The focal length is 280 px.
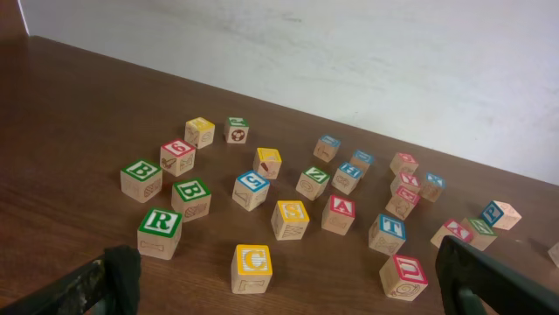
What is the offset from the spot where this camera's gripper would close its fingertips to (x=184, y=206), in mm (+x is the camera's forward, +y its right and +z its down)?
(186, -94, 15)

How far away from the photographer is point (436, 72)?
0.543 m

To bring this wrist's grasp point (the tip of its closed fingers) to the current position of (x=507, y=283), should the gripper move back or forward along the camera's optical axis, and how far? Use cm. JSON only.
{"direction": "back", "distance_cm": 3.2}

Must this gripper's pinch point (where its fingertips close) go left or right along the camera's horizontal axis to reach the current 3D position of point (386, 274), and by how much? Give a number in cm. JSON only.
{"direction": "right", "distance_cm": 11.2}

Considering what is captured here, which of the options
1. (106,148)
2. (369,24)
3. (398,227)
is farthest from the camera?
(369,24)

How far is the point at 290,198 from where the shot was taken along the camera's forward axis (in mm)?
372

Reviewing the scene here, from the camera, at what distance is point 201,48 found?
1.848 feet

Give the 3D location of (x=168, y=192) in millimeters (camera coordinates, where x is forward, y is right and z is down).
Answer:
(322, -127, 40)

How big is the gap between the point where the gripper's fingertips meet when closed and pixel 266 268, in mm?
158

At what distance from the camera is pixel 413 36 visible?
51.5 centimetres

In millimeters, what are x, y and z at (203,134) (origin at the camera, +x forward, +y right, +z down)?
(400, -107, -33)

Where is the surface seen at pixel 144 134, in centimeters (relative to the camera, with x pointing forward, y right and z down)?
(40.3, -19.3, -3.4)

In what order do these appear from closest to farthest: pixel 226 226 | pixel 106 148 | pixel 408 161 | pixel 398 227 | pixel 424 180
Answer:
pixel 226 226 → pixel 398 227 → pixel 106 148 → pixel 424 180 → pixel 408 161

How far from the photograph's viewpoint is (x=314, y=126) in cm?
57.0

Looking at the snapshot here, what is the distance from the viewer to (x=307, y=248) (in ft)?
1.015

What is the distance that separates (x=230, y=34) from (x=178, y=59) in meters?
0.123

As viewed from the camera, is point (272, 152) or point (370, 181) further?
point (370, 181)

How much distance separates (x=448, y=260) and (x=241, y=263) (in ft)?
0.608

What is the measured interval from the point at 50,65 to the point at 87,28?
11.9 cm

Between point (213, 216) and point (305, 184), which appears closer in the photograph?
point (213, 216)

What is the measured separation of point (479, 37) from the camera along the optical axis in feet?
1.654

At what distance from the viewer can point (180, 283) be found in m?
0.242

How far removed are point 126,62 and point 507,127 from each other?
31.76 inches

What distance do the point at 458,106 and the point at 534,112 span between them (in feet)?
0.490

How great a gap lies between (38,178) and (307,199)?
0.987 feet

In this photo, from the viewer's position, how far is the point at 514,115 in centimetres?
57.2

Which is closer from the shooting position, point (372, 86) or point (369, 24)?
point (369, 24)
